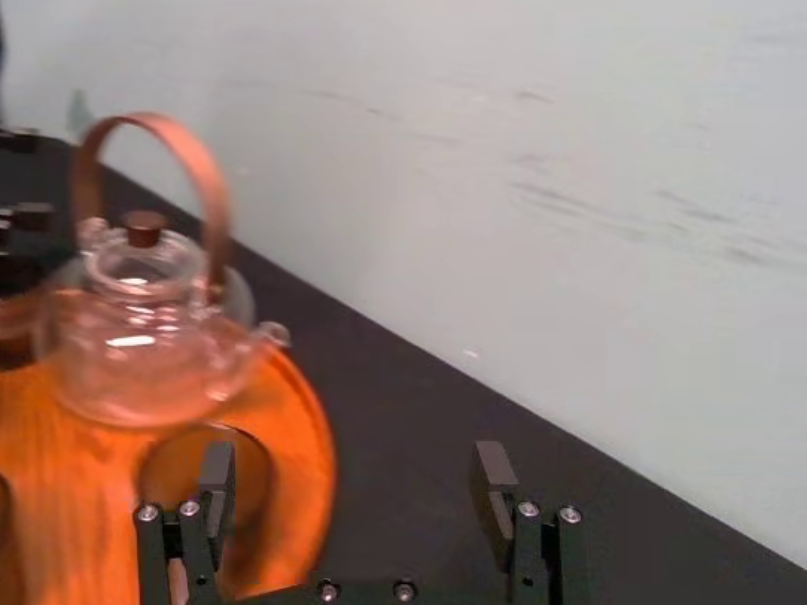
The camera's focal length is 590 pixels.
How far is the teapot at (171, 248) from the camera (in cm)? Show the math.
Actual span ≈ 18.1 cm
Endpoints: (171, 119), (171, 423)
Span in the image = 423 - 119 = 304 px
Distance from the camera = focal length * actual span / span in the image = 590 * 18.1 / 304 = 35.1 cm
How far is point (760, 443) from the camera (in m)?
0.361
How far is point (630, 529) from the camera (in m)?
0.360
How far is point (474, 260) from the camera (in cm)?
46.2
